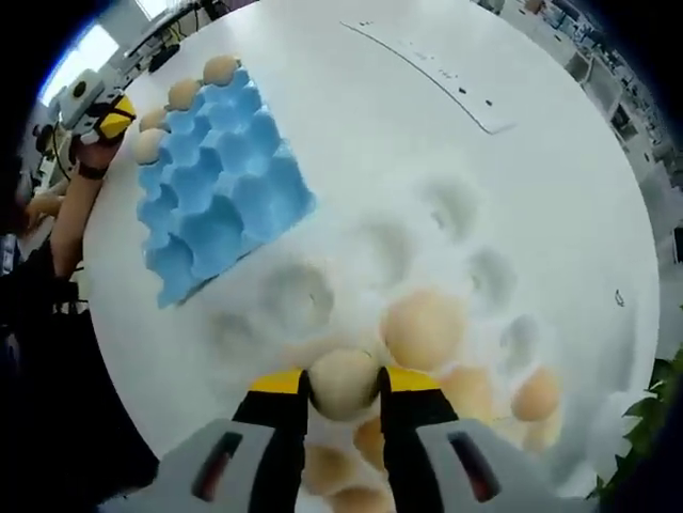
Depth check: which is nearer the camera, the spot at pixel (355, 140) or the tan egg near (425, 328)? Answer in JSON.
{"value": "tan egg near (425, 328)"}
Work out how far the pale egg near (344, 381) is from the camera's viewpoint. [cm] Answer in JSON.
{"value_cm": 9.8}
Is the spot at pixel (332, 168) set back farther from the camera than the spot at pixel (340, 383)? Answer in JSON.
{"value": true}
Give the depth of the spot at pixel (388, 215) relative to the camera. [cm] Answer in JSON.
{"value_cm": 13.0}
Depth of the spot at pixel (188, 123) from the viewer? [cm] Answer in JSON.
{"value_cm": 15.4}
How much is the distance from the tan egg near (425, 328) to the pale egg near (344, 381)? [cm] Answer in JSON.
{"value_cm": 5.0}
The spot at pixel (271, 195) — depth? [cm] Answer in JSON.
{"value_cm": 13.9}
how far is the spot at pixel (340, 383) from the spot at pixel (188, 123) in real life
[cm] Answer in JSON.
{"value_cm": 26.2}
